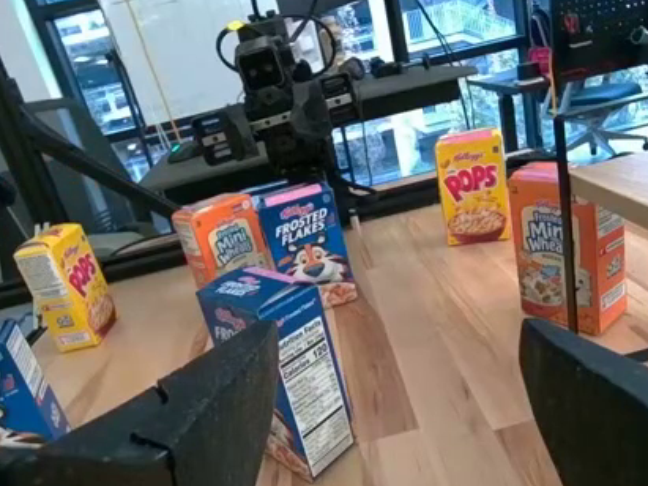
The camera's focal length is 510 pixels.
Could a parallel gripper set to 3 cm close around the yellow cereal box near (57, 264)?
[1] Yes
[2] No
[2]
